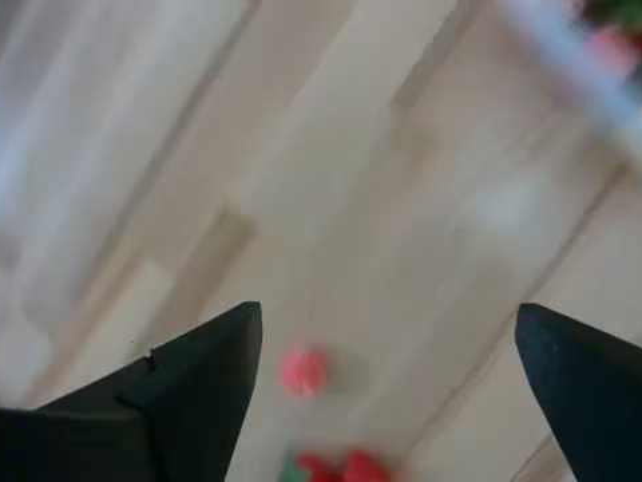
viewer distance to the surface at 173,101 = 0.251 metres
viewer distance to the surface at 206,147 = 0.250 metres
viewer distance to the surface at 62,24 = 0.261 metres
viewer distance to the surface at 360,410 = 0.245 metres
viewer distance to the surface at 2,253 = 0.280 metres
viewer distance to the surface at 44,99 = 0.266 metres
